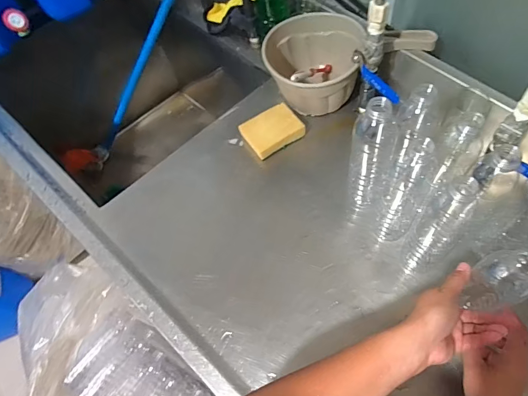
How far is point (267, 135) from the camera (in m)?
0.628
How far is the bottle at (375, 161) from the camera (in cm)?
52.1
